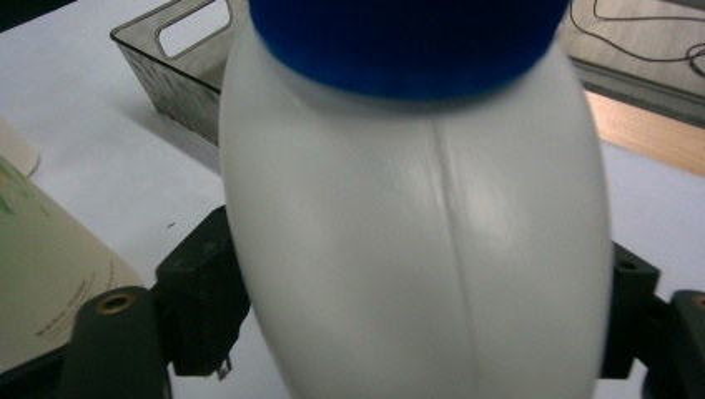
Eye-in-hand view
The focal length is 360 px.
Input: Which is farther away in this picture, point column 85, row 248 or point column 226, row 50?
Output: Point column 226, row 50.
Input: What's the distance from my viewpoint to point column 143, row 59? Round it. Spell it out.
Output: Eleven inches.
Input: Let me check the distance from point column 85, row 248 to point column 143, row 59. Round it. Spell it out.
Output: Six inches.
Input: depth from camera for point column 251, row 344
Round it. Spell it out.
Output: Nine inches.
Input: What's the 3D distance point column 226, row 50 to point column 167, row 220? Round it. Spell it out.
Output: Six inches.
